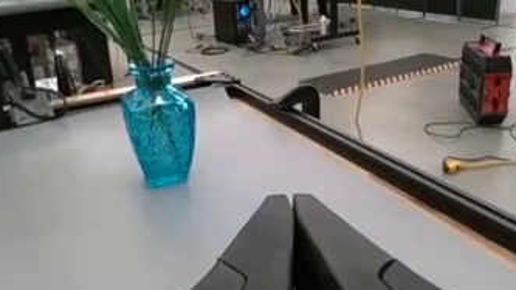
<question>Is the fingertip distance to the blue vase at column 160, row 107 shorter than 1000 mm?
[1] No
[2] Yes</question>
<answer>2</answer>
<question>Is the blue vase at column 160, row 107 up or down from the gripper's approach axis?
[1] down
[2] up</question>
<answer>1</answer>
